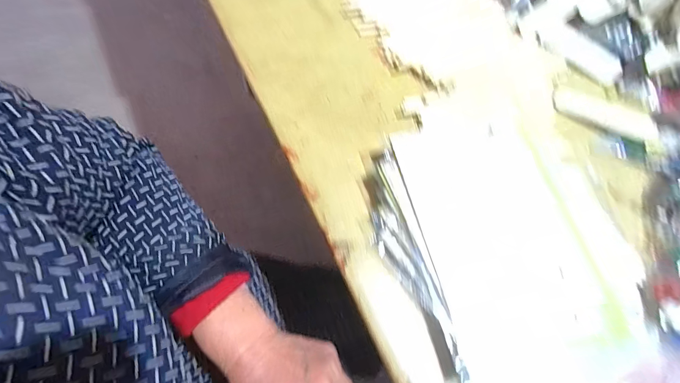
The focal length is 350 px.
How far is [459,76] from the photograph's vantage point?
390 millimetres

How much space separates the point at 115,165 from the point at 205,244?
0.10 meters

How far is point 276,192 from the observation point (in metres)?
1.09

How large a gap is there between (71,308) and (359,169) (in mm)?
247

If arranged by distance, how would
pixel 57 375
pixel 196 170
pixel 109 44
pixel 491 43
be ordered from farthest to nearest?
1. pixel 109 44
2. pixel 196 170
3. pixel 491 43
4. pixel 57 375

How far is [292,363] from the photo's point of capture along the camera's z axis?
0.28m

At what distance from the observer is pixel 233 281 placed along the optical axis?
30.2 cm

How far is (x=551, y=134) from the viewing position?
0.36 m

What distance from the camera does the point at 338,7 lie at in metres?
0.43

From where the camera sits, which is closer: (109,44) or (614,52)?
(614,52)

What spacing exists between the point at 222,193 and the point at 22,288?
1003 millimetres

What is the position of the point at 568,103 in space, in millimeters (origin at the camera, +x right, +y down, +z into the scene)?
(257, -100, 391)

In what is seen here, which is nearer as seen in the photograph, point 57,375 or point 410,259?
point 57,375

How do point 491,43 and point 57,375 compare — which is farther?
point 491,43

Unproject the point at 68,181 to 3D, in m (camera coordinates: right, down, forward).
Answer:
(-0.170, -0.006, 0.216)

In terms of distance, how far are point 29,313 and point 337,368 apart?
8.45 inches

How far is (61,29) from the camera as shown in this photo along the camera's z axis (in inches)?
50.60

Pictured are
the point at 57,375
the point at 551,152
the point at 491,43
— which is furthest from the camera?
the point at 491,43

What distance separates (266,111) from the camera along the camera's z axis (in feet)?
1.19

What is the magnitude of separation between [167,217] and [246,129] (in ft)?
2.87

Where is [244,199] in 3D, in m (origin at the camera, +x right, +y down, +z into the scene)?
(-0.302, 0.024, 1.101)

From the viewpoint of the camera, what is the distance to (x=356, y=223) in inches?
12.69

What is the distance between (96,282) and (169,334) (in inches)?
2.03
